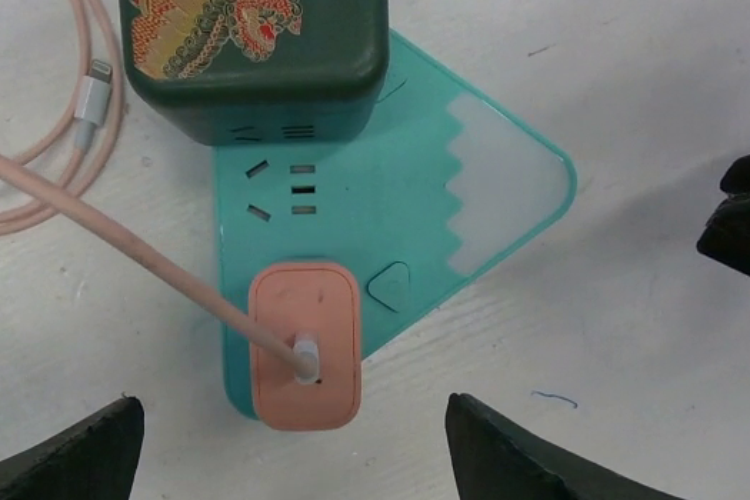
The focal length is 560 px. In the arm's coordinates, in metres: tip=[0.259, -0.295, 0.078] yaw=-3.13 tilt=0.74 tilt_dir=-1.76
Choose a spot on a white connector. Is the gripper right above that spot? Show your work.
White connector: pixel (93, 100)
Going straight down, the gripper lands at: (295, 405)
Error right in the image ≈ -0.060 m
Error up in the image ≈ 0.091 m
Image right, in the arm's axes = (cos(yaw), sin(yaw)) = (cos(-3.13), sin(-3.13)) = (-1.000, -0.012)
Image up, in the arm's axes = (-sin(yaw), cos(yaw)) = (0.012, -1.000)
Move = error right × image right + error up × image up = -0.060 × (-1.000, -0.012) + 0.091 × (0.012, -1.000) = (0.061, -0.090) m
New position = tip + move = (0.259, -0.295) + (0.061, -0.090) = (0.320, -0.385) m
Length of the move = √(0.061² + (-0.090)²) = 0.109 m
Lined up (within 0.02 m)? 0.109 ≥ 0.02, so no
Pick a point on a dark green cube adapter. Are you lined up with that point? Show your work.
Dark green cube adapter: pixel (249, 55)
Going straight down, the gripper lands at: (295, 405)
Error right in the image ≈ -0.012 m
Error up in the image ≈ 0.081 m
Image right, in the arm's axes = (cos(yaw), sin(yaw)) = (cos(-3.13), sin(-3.13)) = (-1.000, -0.012)
Image up, in the arm's axes = (-sin(yaw), cos(yaw)) = (0.012, -1.000)
Move = error right × image right + error up × image up = -0.012 × (-1.000, -0.012) + 0.081 × (0.012, -1.000) = (0.013, -0.081) m
New position = tip + move = (0.259, -0.295) + (0.013, -0.081) = (0.272, -0.376) m
Length of the move = √(0.013² + (-0.081)²) = 0.082 m
Lined up (within 0.02 m)? 0.082 ≥ 0.02, so no
